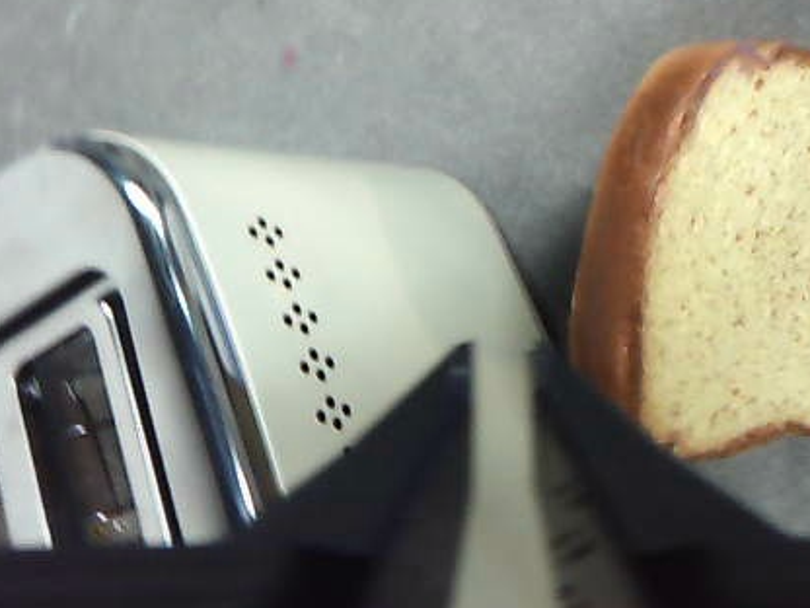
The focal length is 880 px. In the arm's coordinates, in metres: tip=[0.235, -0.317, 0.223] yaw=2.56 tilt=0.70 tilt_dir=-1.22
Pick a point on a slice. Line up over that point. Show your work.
Slice: pixel (735, 205)
Where the gripper would land: (772, 304)
Error right in the picture ≈ -0.001 m
Error up in the picture ≈ 0.027 m
Picture right, in the arm's axes = (cos(yaw), sin(yaw)) = (cos(2.56), sin(2.56)) = (-0.836, 0.549)
Picture up, in the arm's axes = (-sin(yaw), cos(yaw)) = (-0.549, -0.836)
Move = error right * picture right + error up * picture up = -0.001 * (-0.836, 0.549) + 0.027 * (-0.549, -0.836) = (-0.014, -0.023) m
Target = tip + move = (0.235, -0.317) + (-0.014, -0.023) = (0.221, -0.340) m
Distance to move = sqrt((-0.014)^2 + (-0.023)^2) = 0.027 m
Lined up to begin with (within 0.02 m)? 0.027 >= 0.02, so no
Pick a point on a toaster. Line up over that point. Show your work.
Toaster: pixel (143, 332)
Where the gripper would land: (772, 304)
Error right in the picture ≈ -0.121 m
Error up in the picture ≈ -0.003 m
Picture right, in the arm's axes = (cos(yaw), sin(yaw)) = (cos(2.56), sin(2.56)) = (-0.836, 0.549)
Picture up, in the arm's axes = (-sin(yaw), cos(yaw)) = (-0.549, -0.836)
Move = error right * picture right + error up * picture up = -0.121 * (-0.836, 0.549) + (-0.003) * (-0.549, -0.836) = (0.103, -0.064) m
Target = tip + move = (0.235, -0.317) + (0.103, -0.064) = (0.338, -0.381) m
Distance to move = sqrt(0.103^2 + (-0.064)^2) = 0.121 m
Lined up to begin with (within 0.02 m)? 0.121 >= 0.02, so no
